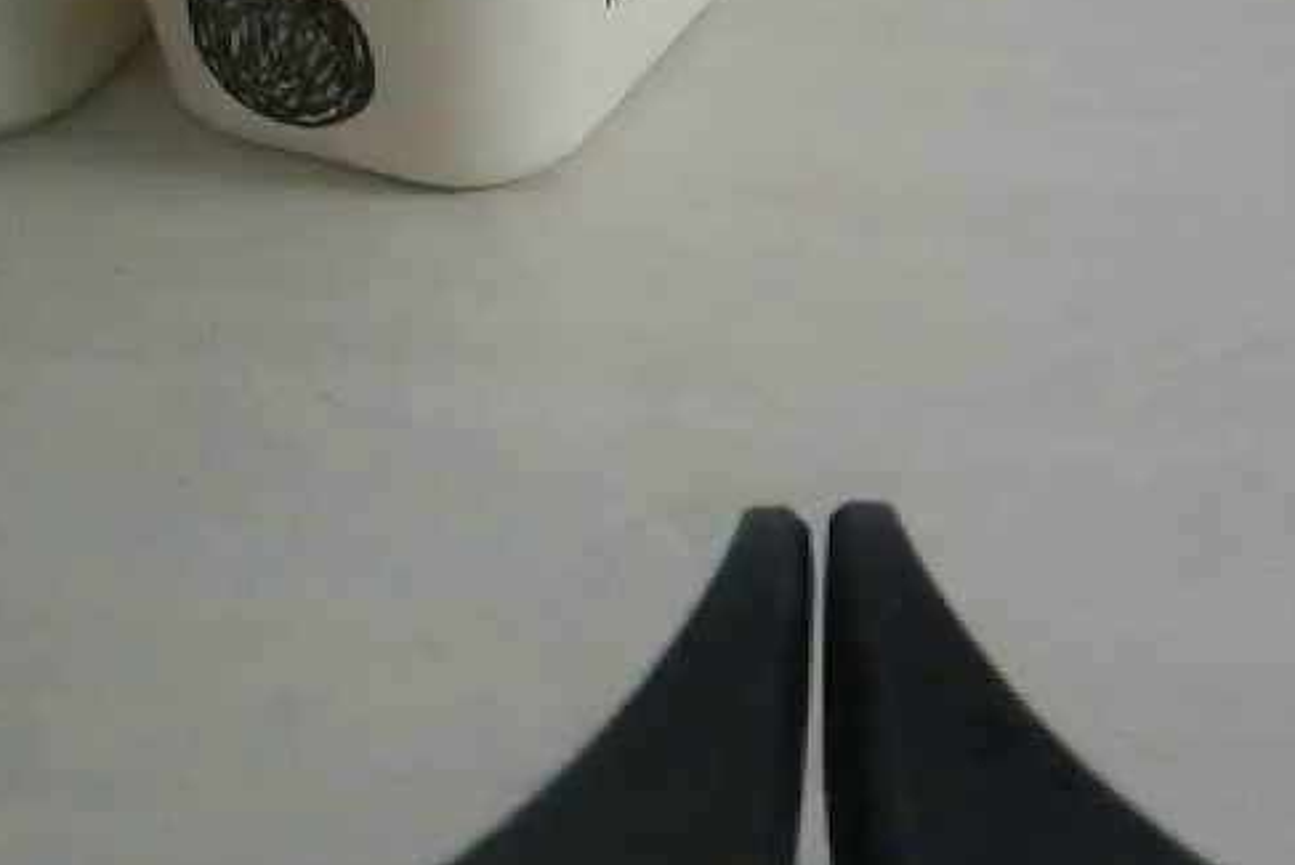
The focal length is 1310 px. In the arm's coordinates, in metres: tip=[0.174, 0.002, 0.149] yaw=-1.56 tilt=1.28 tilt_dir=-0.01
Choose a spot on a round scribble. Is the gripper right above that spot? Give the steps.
Round scribble: pixel (283, 43)
Going straight down, the gripper lands: below the image
Error right in the image ≈ -0.166 m
Error up in the image ≈ 0.306 m
Image right, in the arm's axes = (cos(yaw), sin(yaw)) = (cos(-1.56), sin(-1.56)) = (0.011, -1.000)
Image up, in the arm's axes = (-sin(yaw), cos(yaw)) = (1.000, 0.011)
Move = error right * image right + error up * image up = -0.166 * (0.011, -1.000) + 0.306 * (1.000, 0.011) = (0.304, 0.169) m
Target = tip + move = (0.174, 0.002) + (0.304, 0.169) = (0.478, 0.171) m
Length of the move = sqrt(0.304^2 + 0.169^2) = 0.348 m
Lined up (within 0.02 m)? 0.348 >= 0.02, so no
